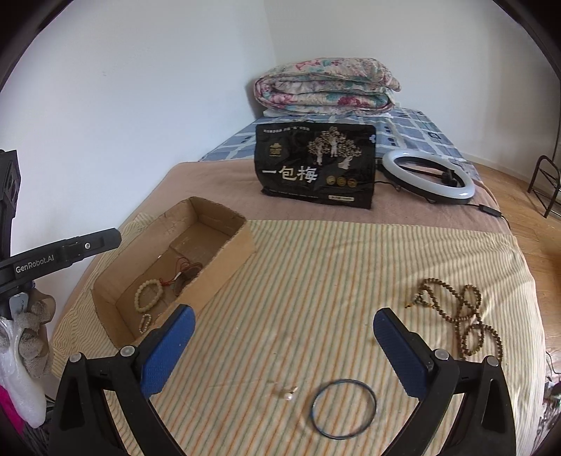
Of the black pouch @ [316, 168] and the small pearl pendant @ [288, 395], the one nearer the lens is the small pearl pendant.
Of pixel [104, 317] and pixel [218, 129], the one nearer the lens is pixel [104, 317].
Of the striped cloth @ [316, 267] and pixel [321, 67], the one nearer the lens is the striped cloth @ [316, 267].
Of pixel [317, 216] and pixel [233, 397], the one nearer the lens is pixel [233, 397].
